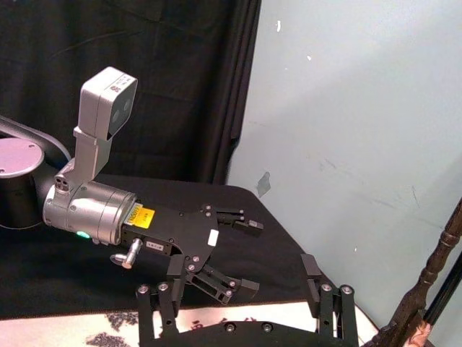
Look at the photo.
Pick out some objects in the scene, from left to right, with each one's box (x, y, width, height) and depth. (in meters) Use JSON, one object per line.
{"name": "black curtain", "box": [0, 0, 260, 184], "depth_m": 0.844}
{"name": "white printed cloth", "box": [0, 302, 377, 45], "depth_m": 0.318}

